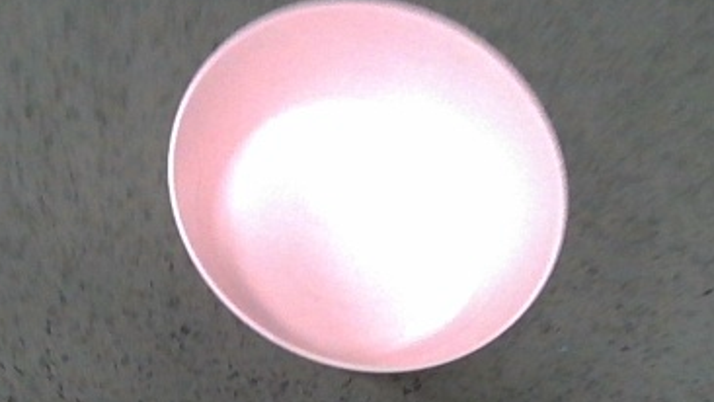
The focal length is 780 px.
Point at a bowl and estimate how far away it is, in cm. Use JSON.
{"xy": [371, 188], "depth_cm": 27.3}
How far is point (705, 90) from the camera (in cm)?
31.5
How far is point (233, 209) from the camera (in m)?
0.255
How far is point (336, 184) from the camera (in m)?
0.271
